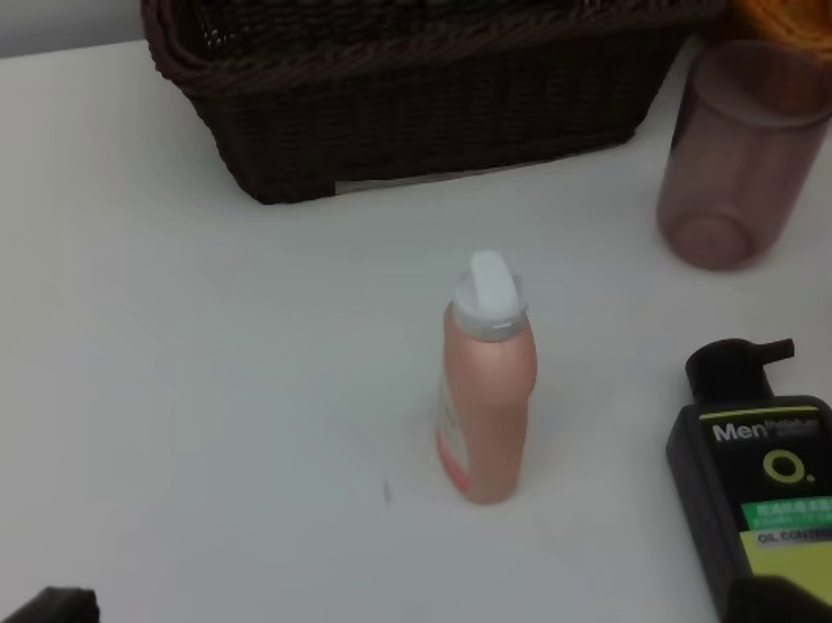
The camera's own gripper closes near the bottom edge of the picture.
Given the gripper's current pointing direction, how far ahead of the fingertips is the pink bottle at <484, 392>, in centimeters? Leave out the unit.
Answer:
22.4
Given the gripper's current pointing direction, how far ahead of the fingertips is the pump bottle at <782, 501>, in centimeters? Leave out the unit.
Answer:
22.0
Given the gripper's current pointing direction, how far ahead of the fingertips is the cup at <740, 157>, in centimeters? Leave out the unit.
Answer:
33.5
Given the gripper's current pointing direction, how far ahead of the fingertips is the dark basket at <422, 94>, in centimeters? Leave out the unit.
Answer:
40.1
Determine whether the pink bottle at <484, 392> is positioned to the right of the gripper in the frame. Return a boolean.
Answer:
True
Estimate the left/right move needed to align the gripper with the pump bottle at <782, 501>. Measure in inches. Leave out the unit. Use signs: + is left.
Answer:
-6.0
